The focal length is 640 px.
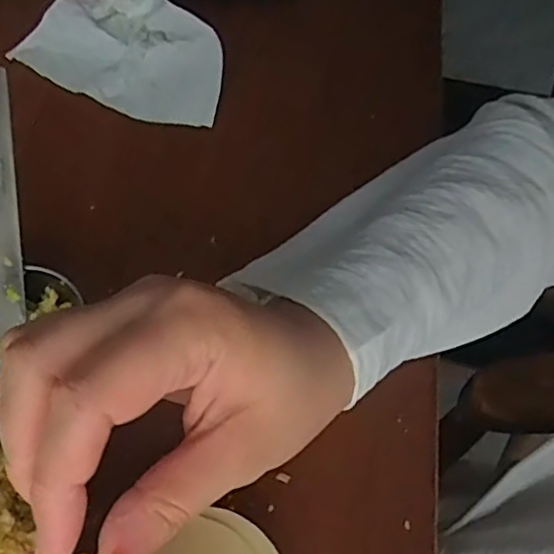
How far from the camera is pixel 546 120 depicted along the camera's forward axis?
1.138 ft

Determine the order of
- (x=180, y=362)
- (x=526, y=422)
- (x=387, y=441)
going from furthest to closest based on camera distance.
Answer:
(x=526, y=422)
(x=387, y=441)
(x=180, y=362)

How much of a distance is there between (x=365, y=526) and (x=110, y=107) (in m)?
0.29

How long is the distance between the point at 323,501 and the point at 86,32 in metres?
0.35

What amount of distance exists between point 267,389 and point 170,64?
0.972ft

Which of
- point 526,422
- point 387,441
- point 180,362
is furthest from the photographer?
point 526,422

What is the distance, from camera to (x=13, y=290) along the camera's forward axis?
0.896ft

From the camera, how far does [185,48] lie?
1.407ft

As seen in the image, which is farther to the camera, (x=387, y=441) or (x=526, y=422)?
(x=526, y=422)

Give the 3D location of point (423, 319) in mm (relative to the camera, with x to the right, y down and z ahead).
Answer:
(56, 18, 273)

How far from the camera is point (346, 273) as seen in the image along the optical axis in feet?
0.88

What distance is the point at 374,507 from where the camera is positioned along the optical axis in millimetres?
287

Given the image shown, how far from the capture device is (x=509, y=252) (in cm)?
31.0

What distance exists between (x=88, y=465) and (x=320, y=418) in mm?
95

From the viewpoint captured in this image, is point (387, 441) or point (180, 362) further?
point (387, 441)

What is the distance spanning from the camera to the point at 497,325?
1.074 ft

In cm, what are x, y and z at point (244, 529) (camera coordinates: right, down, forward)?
(-1.4, 9.8, 24.4)

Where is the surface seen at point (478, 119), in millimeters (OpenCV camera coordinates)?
(103, -83, 369)

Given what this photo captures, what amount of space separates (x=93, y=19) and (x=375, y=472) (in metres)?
0.36

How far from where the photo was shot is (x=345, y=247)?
289 mm

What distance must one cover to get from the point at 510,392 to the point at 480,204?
0.25 m

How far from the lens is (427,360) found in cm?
32.6
